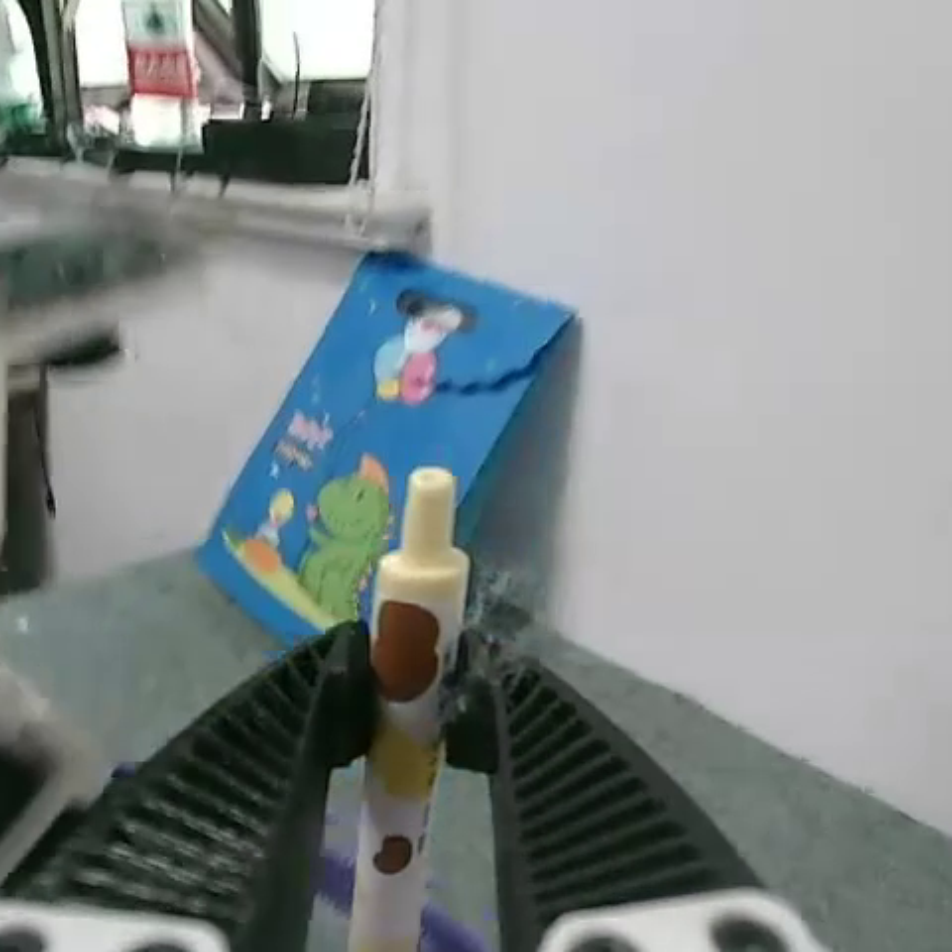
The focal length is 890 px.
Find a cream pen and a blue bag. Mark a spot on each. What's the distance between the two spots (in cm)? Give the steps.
Cream pen: pixel (419, 546), depth ≈ 11.7 cm
Blue bag: pixel (393, 457), depth ≈ 53.7 cm
Gap across the image ≈ 4.6 cm
Depth gap = 53.7 - 11.7 = 42.0 cm
Straight-line distance = √(gap across the image² + depth gap²) = √(4.6² + 42.0²) = 42.3 cm
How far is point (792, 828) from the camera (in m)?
0.444
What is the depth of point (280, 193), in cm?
69.6
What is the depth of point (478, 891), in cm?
39.8
